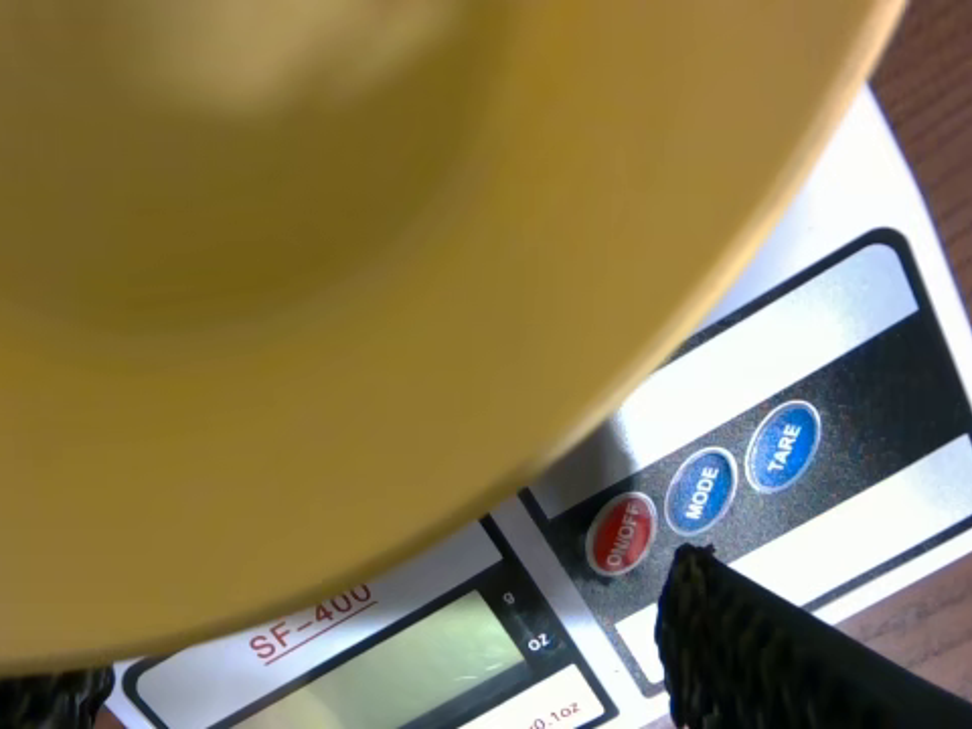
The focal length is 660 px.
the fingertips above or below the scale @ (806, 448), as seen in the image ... below
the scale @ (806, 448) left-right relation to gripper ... right
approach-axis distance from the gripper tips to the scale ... 1.6 cm
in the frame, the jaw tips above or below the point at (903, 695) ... above
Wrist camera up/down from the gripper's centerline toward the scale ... up
